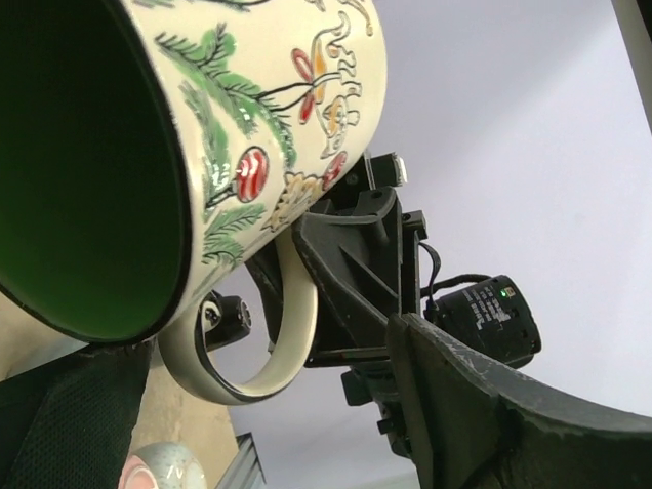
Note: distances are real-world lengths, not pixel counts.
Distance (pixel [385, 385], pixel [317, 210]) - 12.4 centimetres
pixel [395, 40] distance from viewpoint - 84.5 centimetres
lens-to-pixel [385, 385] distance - 28.9 centimetres
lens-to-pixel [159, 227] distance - 13.2 centimetres
